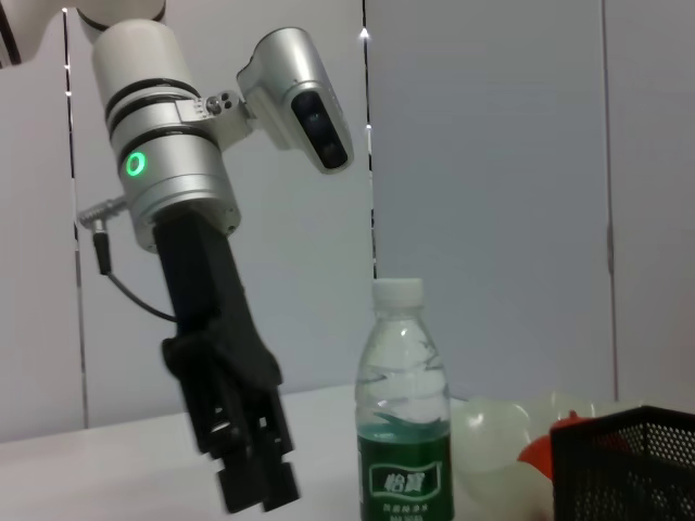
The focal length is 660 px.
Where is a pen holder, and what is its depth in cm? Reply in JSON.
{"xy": [630, 467], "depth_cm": 27.1}
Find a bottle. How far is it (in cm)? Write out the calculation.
Pixel: (404, 434)
Edges: (355, 401), (449, 398)
Size in the image = √((449 − 355)² + (401 − 398)²) = 94 px
True size ≈ 5.8 cm
Depth = focal length × true size ÷ size in the image = 660 × 5.8 ÷ 94 = 40.7 cm
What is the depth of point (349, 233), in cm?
96.6
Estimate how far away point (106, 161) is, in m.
0.808
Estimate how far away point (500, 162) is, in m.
0.760
